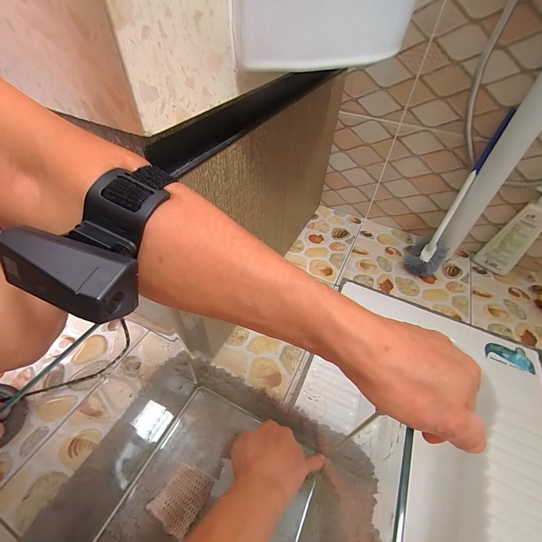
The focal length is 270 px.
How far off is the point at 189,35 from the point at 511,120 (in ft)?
1.999

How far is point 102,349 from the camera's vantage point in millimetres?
523

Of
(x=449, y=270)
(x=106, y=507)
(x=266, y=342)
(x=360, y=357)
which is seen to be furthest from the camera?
(x=449, y=270)

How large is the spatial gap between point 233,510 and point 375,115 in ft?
2.519

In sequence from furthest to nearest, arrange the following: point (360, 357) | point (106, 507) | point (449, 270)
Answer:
point (449, 270) → point (106, 507) → point (360, 357)

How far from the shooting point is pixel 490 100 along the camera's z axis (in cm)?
53.2

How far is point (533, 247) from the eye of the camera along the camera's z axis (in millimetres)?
675

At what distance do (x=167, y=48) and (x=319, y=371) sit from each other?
497 mm

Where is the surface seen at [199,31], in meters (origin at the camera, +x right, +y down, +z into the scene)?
(-0.050, -0.167, 0.187)

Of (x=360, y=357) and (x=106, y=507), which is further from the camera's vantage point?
(x=106, y=507)

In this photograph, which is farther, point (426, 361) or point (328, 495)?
point (328, 495)

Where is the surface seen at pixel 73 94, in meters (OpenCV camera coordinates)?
(-0.137, -0.122, 0.186)

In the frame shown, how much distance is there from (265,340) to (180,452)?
0.750 feet

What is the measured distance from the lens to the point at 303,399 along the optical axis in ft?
1.520

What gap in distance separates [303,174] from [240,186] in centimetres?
26.8

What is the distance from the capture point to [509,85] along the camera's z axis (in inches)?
20.15

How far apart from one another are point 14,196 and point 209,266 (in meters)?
0.120

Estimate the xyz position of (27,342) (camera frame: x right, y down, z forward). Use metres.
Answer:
(-0.202, 0.059, 0.222)

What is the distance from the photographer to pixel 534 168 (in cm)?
56.9

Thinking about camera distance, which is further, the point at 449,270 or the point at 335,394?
the point at 449,270

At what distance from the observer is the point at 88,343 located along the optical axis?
518 millimetres

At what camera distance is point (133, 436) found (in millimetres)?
409

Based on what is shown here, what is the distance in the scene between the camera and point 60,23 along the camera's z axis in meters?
0.152
